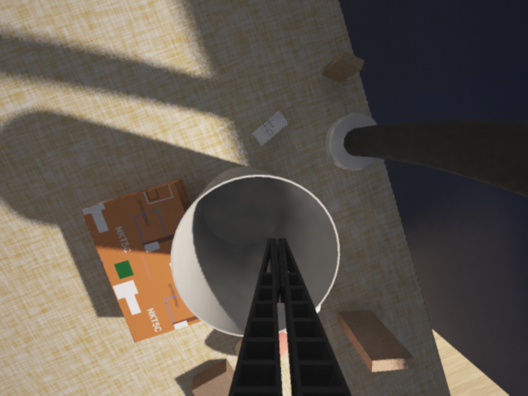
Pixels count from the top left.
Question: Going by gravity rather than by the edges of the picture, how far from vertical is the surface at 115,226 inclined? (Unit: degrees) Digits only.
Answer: 90

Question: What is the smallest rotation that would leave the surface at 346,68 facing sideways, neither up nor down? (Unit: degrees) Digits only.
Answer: 0

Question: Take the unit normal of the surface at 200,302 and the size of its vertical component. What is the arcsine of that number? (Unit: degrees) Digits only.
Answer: 0

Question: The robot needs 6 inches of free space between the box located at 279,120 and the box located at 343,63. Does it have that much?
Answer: No.

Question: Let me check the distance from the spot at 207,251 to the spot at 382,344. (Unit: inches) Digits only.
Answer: 12

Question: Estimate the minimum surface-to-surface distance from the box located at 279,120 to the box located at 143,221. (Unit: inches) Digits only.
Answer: 5

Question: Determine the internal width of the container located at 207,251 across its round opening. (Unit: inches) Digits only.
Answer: 5

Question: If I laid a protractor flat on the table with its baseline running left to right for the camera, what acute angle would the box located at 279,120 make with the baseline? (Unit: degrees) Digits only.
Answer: 40

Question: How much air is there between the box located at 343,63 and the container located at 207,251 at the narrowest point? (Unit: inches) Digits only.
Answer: 7

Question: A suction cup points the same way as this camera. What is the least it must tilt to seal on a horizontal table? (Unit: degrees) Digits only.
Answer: 11

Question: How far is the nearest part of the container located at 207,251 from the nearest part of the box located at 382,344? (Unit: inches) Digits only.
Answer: 7

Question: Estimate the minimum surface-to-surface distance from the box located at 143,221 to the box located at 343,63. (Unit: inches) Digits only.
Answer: 11

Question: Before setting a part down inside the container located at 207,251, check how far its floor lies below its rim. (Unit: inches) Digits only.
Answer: 9

